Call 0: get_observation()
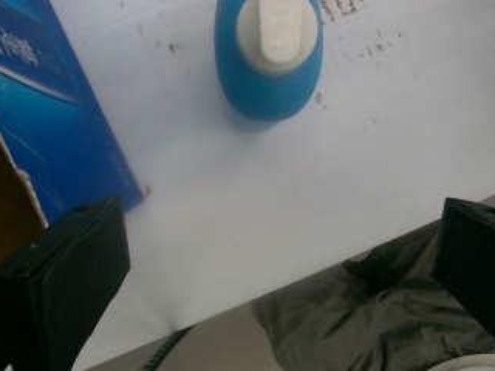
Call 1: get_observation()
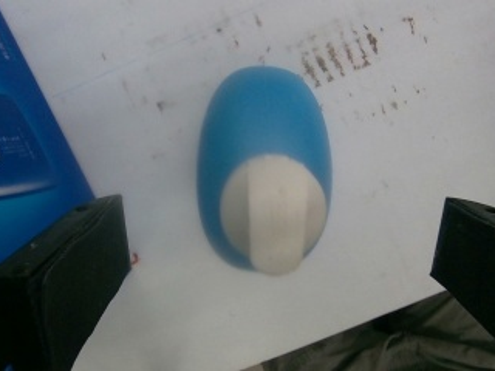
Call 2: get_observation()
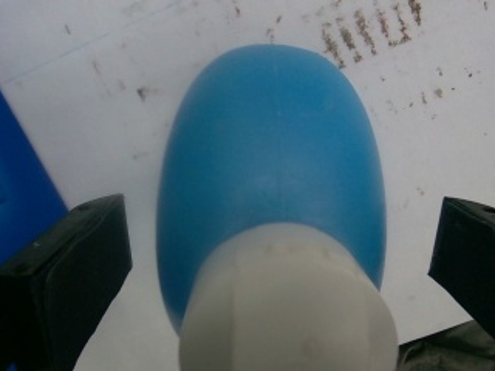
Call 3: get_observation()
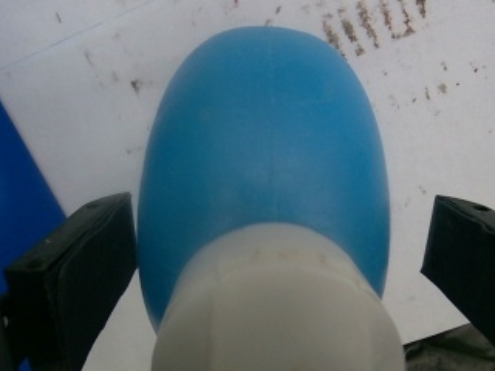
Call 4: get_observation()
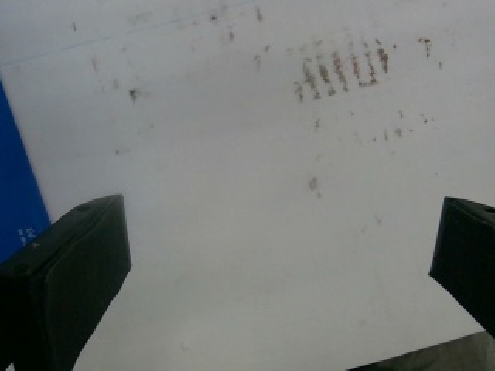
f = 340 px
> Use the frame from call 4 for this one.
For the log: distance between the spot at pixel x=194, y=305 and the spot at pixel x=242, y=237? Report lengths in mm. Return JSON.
{"result_mm": 66}
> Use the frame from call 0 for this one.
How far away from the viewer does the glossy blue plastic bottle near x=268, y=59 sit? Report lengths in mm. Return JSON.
{"result_mm": 128}
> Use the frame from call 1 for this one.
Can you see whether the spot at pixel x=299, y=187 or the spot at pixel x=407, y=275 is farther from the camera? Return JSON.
{"result": "spot at pixel x=407, y=275"}
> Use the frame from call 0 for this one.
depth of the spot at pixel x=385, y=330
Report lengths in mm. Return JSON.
{"result_mm": 466}
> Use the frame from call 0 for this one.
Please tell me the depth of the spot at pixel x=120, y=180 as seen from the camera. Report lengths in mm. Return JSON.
{"result_mm": 285}
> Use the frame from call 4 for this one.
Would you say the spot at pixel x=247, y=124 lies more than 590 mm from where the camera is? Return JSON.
{"result": false}
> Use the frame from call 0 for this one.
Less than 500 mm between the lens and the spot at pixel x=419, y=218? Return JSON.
{"result": true}
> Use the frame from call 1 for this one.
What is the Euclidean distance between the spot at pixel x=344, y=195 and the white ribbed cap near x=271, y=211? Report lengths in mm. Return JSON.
{"result_mm": 217}
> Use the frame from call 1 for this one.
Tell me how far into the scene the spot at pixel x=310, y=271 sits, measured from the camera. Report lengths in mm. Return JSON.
{"result_mm": 310}
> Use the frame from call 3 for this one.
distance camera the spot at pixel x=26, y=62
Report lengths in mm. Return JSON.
{"result_mm": 205}
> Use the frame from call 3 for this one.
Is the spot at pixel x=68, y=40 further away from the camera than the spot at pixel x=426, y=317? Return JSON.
{"result": false}
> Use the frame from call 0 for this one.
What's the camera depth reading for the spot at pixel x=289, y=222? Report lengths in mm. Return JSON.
{"result_mm": 338}
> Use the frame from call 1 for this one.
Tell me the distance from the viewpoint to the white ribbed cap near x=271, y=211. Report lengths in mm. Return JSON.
{"result_mm": 95}
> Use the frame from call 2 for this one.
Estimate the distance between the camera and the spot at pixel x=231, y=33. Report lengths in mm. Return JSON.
{"result_mm": 210}
